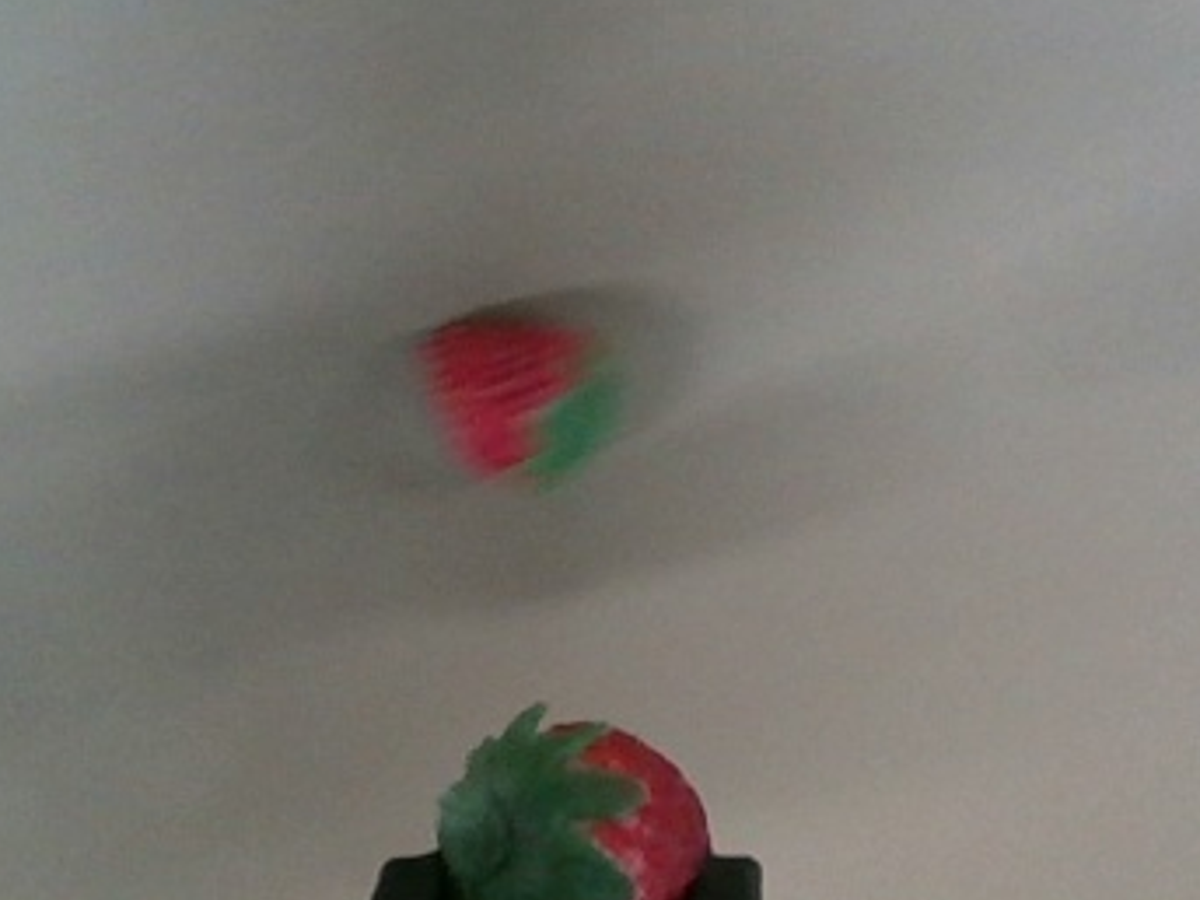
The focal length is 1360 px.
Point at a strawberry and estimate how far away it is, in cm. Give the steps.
Location: (624, 859)
Edge pixels: (442, 859), (704, 859)
Size in the image = 704 - 442 = 262 px
Actual size ≈ 3.0 cm
Distance from the camera = focal length × actual size / size in the image = 1360 × 3.0 / 262 = 15.6 cm
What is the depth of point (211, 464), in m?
0.27
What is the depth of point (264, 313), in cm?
25.8
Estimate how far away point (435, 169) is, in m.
0.24
